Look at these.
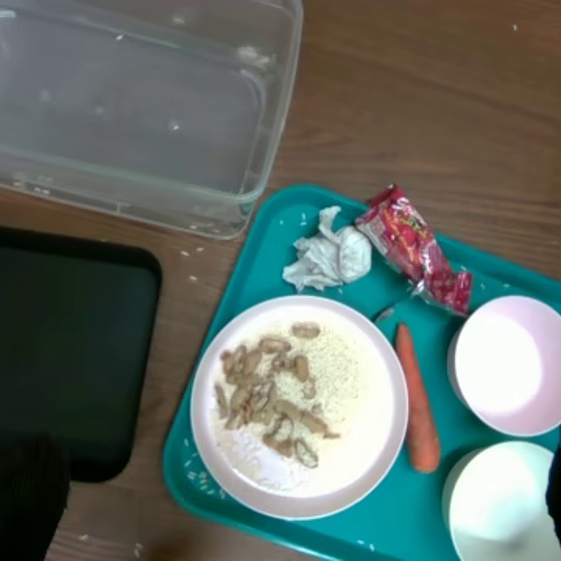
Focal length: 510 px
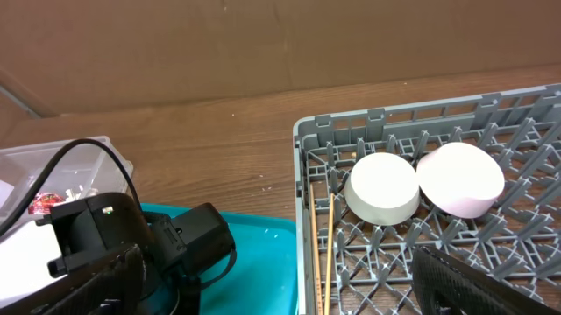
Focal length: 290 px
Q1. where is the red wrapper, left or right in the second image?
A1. left

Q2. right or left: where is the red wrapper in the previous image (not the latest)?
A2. right

